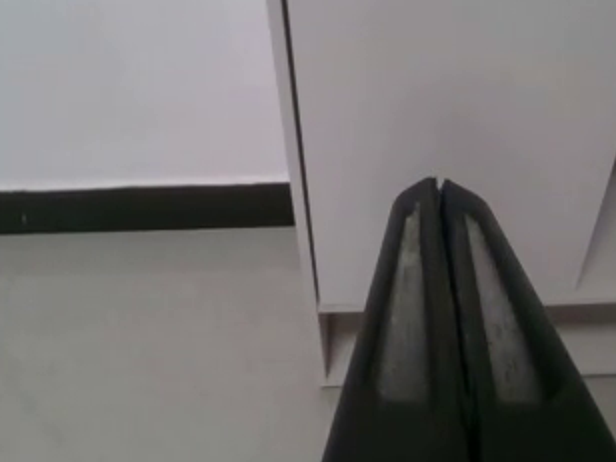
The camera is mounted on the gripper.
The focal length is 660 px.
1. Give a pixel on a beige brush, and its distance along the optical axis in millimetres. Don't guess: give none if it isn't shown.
none
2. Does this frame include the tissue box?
no
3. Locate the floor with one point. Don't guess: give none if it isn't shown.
x=49, y=403
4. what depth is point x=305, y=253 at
Roughly 548 millimetres from the viewpoint.
